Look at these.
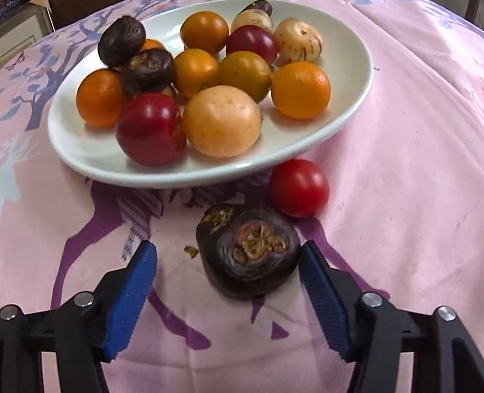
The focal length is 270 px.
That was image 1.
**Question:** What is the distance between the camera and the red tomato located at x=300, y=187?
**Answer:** 124 millimetres

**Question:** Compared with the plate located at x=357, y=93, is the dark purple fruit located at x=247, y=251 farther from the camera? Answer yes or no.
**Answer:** no

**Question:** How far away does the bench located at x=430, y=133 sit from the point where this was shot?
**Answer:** 159 millimetres

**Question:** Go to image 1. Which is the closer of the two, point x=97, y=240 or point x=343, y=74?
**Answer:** point x=97, y=240

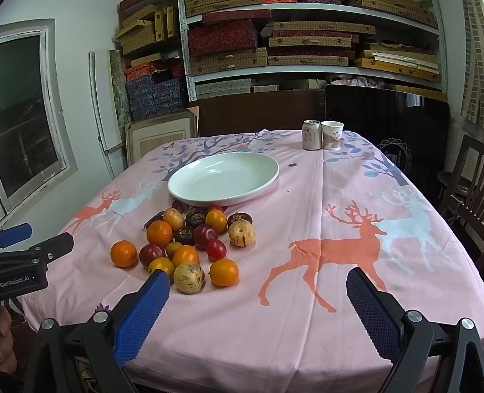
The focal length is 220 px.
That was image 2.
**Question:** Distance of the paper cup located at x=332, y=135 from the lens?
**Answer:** 615 millimetres

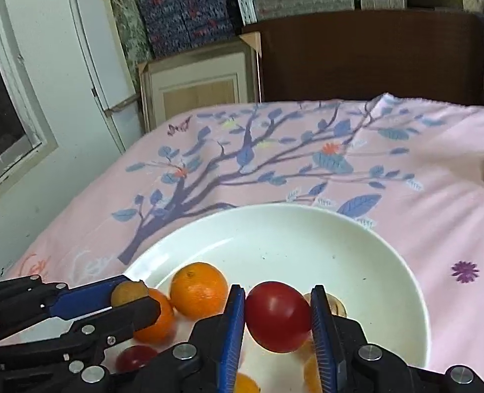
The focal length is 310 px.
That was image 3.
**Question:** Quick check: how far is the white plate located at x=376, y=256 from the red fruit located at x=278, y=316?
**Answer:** 134 millimetres

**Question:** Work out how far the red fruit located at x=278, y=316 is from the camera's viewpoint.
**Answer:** 113 millimetres

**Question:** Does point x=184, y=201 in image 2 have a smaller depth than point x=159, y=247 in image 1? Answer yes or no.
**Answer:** no

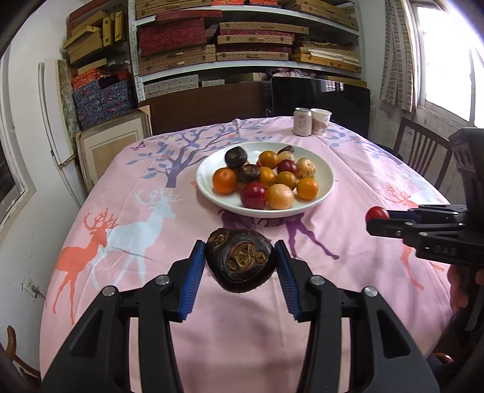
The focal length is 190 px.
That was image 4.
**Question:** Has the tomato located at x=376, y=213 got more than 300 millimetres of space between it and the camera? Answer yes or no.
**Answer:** no

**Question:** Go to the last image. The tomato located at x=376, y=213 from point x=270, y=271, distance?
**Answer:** 135 millimetres

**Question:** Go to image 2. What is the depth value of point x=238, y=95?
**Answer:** 1374 millimetres

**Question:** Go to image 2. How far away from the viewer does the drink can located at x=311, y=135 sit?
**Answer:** 639 millimetres

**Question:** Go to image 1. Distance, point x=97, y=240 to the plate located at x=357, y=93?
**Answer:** 174 millimetres

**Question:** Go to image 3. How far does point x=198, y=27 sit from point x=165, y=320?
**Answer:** 1377 millimetres

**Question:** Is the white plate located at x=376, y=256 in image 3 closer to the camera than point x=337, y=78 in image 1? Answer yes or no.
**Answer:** no

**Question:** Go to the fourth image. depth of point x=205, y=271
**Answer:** 213 millimetres

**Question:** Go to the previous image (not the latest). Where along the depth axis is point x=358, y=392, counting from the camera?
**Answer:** 59 millimetres

